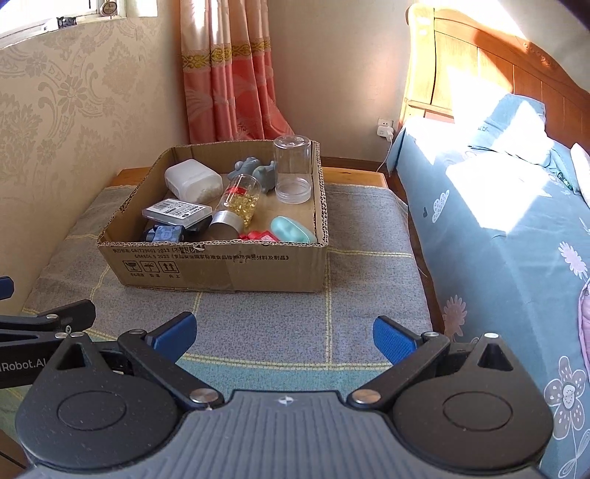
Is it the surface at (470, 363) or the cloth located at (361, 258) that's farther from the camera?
The cloth located at (361, 258).

